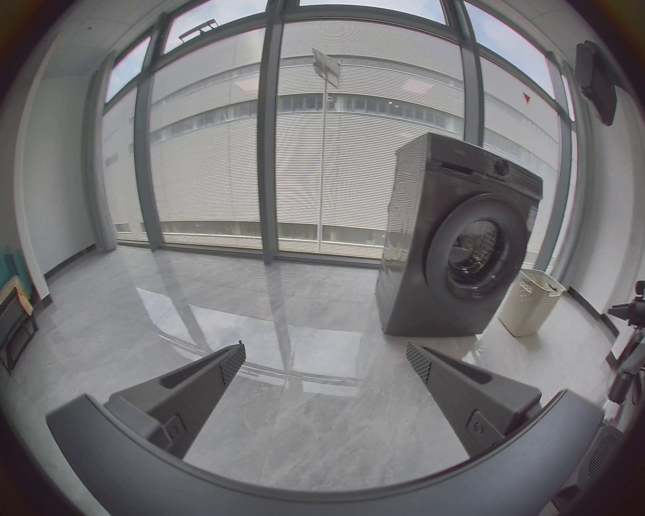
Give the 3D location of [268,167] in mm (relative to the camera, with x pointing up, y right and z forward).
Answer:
(614, -368, 1085)

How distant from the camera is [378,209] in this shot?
1233mm

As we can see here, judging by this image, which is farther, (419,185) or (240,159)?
(240,159)

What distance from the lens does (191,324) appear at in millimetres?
726

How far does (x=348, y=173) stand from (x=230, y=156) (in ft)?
2.98

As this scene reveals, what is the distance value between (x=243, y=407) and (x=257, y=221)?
1.24 meters

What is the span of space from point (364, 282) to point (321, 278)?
0.30 metres

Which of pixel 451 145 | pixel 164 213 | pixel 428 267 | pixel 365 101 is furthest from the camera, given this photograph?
pixel 164 213

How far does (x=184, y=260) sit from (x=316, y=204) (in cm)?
129.4

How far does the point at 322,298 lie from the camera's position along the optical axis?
1007 millimetres

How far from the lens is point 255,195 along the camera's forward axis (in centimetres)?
125.0

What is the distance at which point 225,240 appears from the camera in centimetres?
146.6

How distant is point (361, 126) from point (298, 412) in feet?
5.08

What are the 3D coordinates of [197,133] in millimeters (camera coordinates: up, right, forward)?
(1023, -1025, 1047)

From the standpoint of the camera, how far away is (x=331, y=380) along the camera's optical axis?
56.1cm

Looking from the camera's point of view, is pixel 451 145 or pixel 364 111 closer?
pixel 451 145

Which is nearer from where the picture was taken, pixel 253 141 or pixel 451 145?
pixel 451 145

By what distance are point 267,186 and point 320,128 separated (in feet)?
1.82

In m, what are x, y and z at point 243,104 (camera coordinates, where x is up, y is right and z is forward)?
(1.127, -0.581, 0.950)

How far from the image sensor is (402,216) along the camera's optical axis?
0.65 meters

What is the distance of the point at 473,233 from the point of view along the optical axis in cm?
52.1

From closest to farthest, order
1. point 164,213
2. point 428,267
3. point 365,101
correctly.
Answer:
point 428,267 → point 365,101 → point 164,213

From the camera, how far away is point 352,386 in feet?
1.76
